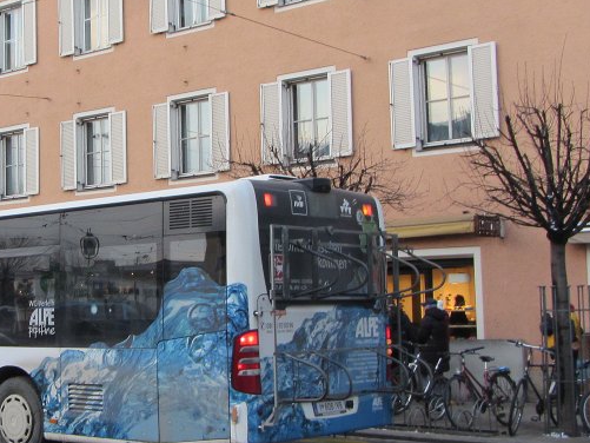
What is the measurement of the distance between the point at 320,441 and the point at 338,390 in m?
3.67

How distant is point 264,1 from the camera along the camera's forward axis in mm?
21608

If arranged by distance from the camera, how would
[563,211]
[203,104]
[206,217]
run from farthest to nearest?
[203,104] → [563,211] → [206,217]

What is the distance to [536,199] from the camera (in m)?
14.0

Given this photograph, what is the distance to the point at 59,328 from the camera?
35.9 feet

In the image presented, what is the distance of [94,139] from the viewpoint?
24763 millimetres

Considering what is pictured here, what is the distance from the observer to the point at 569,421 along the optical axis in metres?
13.6

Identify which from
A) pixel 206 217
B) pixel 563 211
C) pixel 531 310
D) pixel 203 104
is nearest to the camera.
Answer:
pixel 206 217

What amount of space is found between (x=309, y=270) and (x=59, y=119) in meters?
16.2

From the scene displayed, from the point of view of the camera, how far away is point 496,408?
14.0 m

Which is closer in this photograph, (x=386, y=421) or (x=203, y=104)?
(x=386, y=421)

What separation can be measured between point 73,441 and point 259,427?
2.44 meters

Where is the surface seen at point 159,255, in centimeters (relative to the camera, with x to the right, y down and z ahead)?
(-131, 32, 1006)

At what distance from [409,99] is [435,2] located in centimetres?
180

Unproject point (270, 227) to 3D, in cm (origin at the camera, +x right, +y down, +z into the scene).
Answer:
(-23, 6, 981)

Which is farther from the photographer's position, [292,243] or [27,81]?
[27,81]

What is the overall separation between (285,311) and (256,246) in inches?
28.3

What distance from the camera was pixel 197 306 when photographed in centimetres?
976

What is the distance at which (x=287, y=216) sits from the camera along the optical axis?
10.1 m

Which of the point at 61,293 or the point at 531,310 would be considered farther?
the point at 531,310

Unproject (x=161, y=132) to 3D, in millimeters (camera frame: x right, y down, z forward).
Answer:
(-2946, -1974, 23111)

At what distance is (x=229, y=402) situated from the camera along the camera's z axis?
31.1ft

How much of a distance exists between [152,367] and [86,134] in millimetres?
15656
